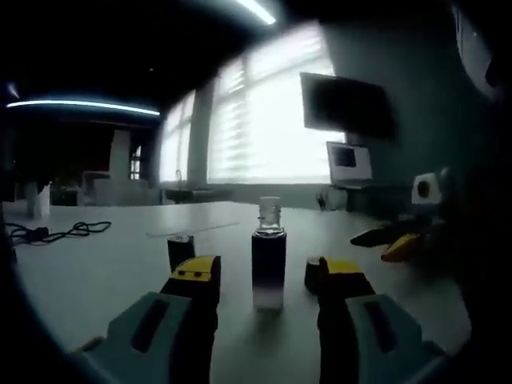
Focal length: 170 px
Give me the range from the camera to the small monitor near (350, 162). Roughly 34.9in from the viewpoint.
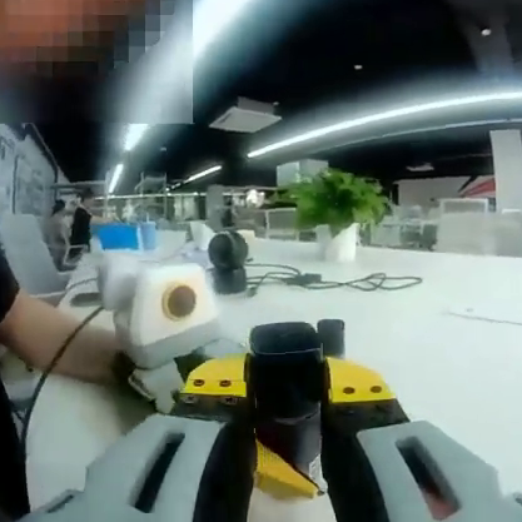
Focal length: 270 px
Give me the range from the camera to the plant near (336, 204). Roughly 32.4in from the viewpoint.
